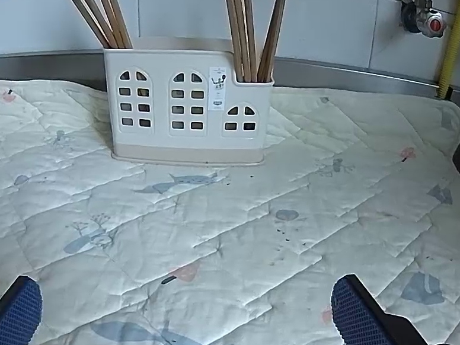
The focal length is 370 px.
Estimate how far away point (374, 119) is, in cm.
45.2
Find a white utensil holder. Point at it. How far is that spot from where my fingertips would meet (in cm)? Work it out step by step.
Where the fingertips would meet: at (186, 278), depth ≈ 12.9 cm
White utensil holder: at (173, 112), depth ≈ 41.6 cm
Forward = object depth - fingertip depth = 41.6 - 12.9 = 28.7 cm
Right of the fingertips ≈ -1.3 cm
Down from the fingertips ≈ -11.1 cm
Distance = √(forward² + right² + down²) = √(28.7² + (-1.3)² + (-11.1)²) = 30.8 cm
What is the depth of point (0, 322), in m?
0.074
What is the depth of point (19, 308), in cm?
8.4
